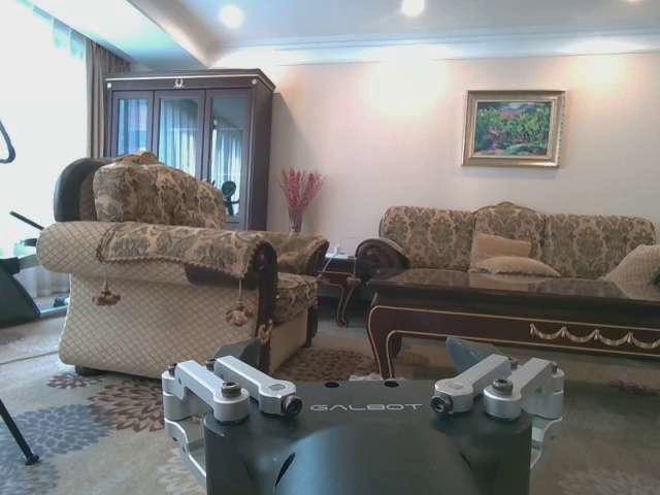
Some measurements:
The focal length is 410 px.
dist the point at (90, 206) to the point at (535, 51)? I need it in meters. approx 3.566 meters
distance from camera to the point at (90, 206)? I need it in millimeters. Around 1674 millimeters.
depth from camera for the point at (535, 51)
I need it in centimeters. Maybe 340.3 centimeters.
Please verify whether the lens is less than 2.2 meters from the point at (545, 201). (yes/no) no
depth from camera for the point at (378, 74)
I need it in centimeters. Roughly 367.5 centimeters from the viewpoint.
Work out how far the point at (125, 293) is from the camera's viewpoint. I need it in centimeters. Maybe 162.3 centimeters.
